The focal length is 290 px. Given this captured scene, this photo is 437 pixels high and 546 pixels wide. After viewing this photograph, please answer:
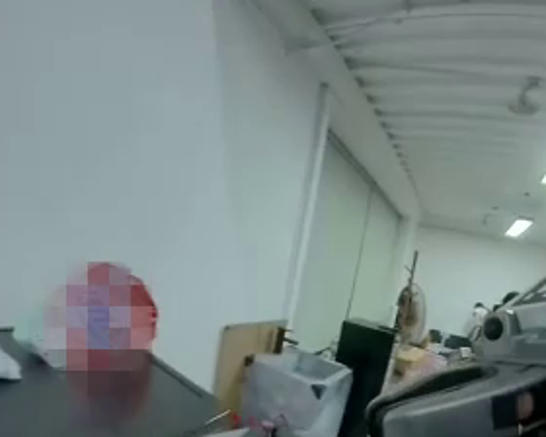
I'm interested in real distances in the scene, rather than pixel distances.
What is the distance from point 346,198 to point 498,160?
166.6 centimetres

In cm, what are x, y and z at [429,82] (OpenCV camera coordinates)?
(115.3, -105.4, 205.6)

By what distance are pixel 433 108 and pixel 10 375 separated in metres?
2.922

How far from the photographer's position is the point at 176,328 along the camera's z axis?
1.187 metres

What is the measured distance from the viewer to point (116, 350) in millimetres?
481

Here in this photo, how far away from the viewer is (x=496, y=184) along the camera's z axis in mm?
3171

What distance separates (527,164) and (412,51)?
185.5cm

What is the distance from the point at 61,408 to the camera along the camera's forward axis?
28.5 centimetres

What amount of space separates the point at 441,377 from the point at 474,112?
2712 millimetres

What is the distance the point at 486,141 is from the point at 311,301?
2250 millimetres

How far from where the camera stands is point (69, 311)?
443mm

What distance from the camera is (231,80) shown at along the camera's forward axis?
1406 millimetres

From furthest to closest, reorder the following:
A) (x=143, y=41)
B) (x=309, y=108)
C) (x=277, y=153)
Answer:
(x=309, y=108) > (x=277, y=153) > (x=143, y=41)

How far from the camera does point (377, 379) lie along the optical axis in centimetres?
172.2

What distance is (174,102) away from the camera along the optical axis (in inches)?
45.30

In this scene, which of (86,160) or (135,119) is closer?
(86,160)

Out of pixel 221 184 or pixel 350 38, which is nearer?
pixel 221 184

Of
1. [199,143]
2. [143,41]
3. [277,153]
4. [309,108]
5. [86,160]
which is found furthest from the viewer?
[309,108]

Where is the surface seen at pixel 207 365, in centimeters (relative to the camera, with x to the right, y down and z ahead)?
(-33.6, 73.9, 133.4)

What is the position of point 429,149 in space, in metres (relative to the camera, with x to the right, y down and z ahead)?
(1.667, -0.794, 3.018)

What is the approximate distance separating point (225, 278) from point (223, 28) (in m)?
1.214

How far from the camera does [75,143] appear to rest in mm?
846

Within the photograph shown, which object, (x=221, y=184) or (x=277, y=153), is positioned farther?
(x=277, y=153)
